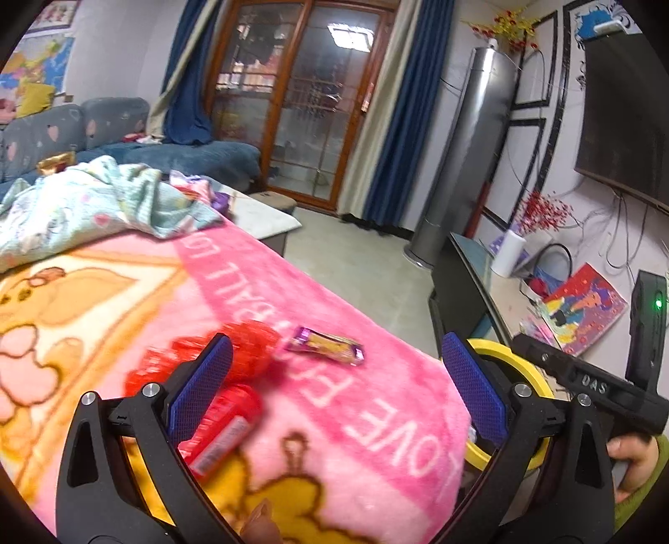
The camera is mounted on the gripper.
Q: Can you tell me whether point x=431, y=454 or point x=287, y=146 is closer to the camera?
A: point x=431, y=454
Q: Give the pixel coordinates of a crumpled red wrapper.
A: x=247, y=347
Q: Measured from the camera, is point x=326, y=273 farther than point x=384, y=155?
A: no
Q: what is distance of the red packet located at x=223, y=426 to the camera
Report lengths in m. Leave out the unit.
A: 0.144
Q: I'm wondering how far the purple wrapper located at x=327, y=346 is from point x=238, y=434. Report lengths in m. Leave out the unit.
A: 0.126
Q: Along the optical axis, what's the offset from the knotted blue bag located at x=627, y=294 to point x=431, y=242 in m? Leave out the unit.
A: not in this picture
